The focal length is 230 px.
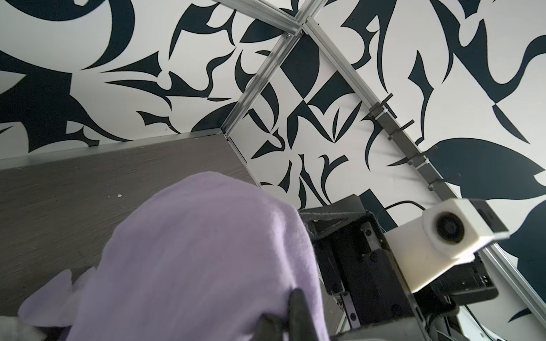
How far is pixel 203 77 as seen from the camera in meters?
0.634

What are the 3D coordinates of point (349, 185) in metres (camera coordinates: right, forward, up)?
(0.240, 0.707, -0.042)

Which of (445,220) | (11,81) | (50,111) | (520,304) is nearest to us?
(445,220)

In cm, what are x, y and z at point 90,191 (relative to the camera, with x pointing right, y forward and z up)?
(-37.5, 49.8, -4.1)

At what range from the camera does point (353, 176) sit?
2.276 feet

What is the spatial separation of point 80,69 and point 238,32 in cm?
33.7

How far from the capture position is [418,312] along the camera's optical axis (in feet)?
0.565

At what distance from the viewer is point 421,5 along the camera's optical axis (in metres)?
0.521

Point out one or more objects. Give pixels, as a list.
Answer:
- cloth [194,278]

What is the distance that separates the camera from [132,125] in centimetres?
60.7

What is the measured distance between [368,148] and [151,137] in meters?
0.622

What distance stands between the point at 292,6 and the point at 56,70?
52.7cm

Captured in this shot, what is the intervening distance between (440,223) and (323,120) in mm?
569

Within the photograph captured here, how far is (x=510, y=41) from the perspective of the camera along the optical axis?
0.453 metres

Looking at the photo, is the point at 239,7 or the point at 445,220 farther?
the point at 239,7

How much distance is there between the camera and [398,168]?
2.035 ft

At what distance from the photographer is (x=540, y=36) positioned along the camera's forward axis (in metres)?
0.428

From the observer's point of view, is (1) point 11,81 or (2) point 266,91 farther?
(2) point 266,91
